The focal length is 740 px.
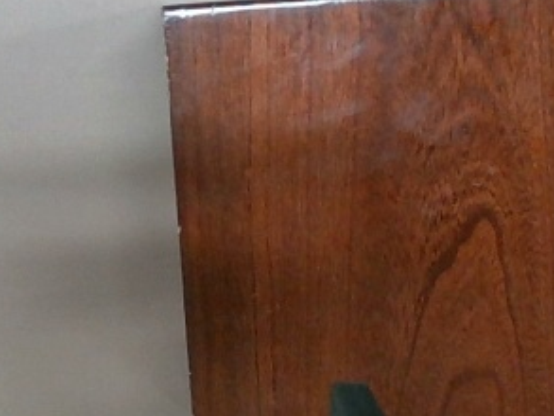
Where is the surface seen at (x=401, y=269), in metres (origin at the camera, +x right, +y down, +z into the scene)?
(0.063, 0.031, 0.401)

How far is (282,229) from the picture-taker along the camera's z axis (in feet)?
1.26

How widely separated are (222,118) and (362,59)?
0.07m

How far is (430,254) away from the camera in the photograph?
0.40m

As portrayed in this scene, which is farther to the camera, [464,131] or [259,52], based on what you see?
[464,131]

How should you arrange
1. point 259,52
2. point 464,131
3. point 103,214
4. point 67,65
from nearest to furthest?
point 259,52 < point 464,131 < point 67,65 < point 103,214

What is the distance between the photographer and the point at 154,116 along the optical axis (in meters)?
0.56

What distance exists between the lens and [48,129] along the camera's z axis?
55.3 cm

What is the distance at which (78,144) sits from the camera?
0.56 metres

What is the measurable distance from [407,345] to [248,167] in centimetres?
13.0

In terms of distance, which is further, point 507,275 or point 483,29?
point 507,275

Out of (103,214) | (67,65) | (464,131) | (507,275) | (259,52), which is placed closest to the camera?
(259,52)

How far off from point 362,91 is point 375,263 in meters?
0.09

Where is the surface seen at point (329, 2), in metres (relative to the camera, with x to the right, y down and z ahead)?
(0.026, -0.100, 0.356)

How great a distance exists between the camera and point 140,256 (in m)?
0.59

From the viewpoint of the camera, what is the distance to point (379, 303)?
15.91 inches

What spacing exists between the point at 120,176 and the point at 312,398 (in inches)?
9.75

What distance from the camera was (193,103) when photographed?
0.36 meters

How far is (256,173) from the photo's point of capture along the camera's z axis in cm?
37.4

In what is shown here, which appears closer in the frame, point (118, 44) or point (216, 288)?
point (216, 288)

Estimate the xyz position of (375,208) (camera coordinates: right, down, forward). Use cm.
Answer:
(4.9, 0.0, 38.9)

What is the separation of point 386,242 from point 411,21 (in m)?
0.11

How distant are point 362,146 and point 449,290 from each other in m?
0.09
